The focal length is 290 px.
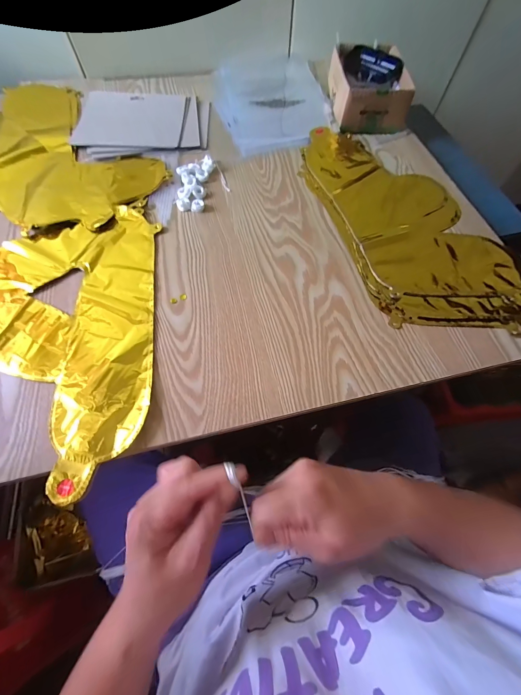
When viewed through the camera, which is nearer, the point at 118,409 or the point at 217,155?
the point at 118,409

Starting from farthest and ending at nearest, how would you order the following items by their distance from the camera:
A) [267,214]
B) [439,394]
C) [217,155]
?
1. [439,394]
2. [217,155]
3. [267,214]

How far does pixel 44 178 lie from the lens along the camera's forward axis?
503 mm

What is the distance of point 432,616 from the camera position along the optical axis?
8.05 inches

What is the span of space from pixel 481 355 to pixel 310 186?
37.8 cm

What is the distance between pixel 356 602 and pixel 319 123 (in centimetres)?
74.3

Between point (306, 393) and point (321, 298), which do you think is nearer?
point (306, 393)

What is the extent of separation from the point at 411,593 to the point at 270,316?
0.995 ft

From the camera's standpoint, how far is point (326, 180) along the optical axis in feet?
1.704

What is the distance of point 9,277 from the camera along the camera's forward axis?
1.317 feet

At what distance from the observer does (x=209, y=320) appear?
387 mm

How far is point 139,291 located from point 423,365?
384 mm

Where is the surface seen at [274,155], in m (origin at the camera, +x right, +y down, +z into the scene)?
(0.027, -0.362, 0.551)

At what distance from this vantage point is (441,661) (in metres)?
0.177

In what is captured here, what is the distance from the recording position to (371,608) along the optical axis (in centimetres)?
21.7

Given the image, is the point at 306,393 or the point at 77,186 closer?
the point at 306,393

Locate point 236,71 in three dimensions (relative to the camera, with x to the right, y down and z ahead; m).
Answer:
(-0.056, -0.643, 0.683)

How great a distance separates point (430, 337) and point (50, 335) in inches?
19.11

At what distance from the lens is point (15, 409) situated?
331mm

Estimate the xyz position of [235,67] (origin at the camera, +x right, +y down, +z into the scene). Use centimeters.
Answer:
(-5.9, -66.0, 69.0)

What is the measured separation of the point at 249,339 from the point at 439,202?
16.23 inches

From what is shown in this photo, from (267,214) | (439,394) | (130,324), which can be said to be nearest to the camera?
(130,324)

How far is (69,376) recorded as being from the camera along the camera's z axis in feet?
1.123
